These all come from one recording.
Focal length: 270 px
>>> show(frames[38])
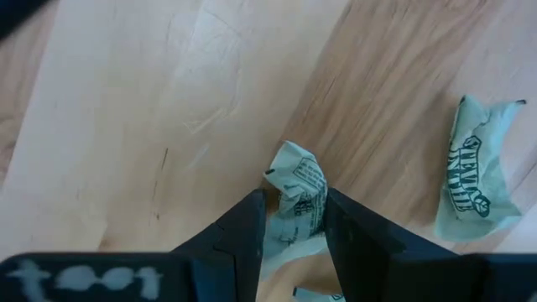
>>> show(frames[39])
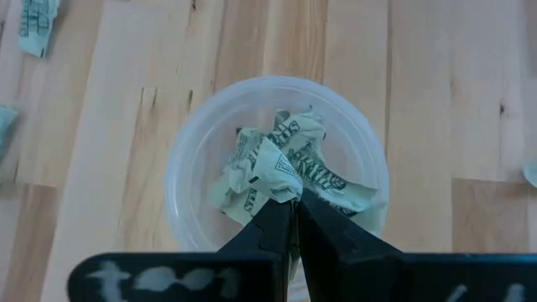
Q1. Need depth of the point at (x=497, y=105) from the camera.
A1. about 183 millimeters

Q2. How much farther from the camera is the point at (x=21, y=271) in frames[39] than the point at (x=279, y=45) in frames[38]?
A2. 93 millimeters

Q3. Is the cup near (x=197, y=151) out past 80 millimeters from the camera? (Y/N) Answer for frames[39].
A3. Y

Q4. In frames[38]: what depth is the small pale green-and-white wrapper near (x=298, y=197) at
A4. about 98 millimeters

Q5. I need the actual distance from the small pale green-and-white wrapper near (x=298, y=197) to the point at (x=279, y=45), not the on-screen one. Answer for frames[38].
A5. about 52 millimeters

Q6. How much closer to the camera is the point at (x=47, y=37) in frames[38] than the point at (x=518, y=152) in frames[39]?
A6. 85 millimeters

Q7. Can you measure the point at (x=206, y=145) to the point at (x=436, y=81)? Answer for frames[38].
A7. about 82 millimeters

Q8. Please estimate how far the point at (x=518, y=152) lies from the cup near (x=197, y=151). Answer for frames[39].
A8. about 204 millimeters

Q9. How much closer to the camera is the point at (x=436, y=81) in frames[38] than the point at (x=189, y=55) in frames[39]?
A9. 113 millimeters

